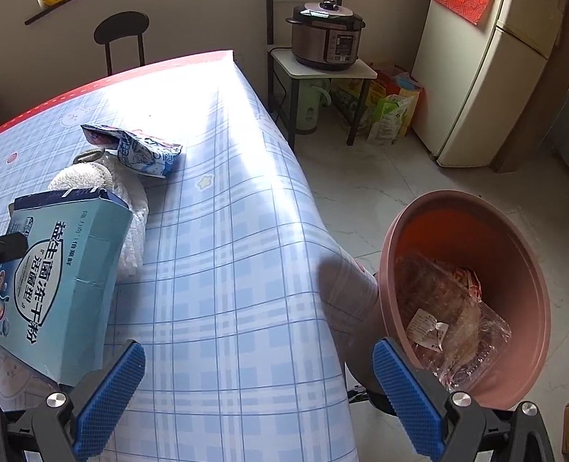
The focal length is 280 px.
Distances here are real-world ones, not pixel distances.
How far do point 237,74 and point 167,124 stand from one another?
0.463ft

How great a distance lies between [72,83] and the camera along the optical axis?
0.938 metres

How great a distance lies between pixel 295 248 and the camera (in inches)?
7.11

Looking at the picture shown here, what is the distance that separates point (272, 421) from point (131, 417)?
10.6 centimetres

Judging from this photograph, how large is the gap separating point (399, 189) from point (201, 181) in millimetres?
1197

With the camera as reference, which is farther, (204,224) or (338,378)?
(204,224)

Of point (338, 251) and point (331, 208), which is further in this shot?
point (331, 208)

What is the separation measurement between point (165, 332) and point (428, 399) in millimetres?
174

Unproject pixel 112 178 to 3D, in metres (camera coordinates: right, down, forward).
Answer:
(-0.141, -0.047, 0.203)

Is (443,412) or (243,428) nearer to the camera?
(443,412)

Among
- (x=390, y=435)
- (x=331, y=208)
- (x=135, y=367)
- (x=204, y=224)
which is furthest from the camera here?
(x=331, y=208)

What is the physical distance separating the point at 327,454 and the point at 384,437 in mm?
863

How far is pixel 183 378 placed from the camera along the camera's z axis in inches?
6.35

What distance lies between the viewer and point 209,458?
0.130m

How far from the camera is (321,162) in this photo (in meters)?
1.318

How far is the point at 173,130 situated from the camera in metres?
0.306

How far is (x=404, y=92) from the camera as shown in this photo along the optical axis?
4.059 ft

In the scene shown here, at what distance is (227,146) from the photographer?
0.261m

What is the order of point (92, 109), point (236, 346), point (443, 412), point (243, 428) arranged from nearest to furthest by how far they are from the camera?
point (443, 412)
point (243, 428)
point (236, 346)
point (92, 109)

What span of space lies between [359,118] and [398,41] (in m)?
0.631

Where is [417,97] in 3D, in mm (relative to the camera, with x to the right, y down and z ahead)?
(716, -716, 1272)

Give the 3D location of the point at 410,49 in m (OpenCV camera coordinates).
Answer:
(0.768, -1.087, 1.308)

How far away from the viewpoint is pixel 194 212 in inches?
9.24
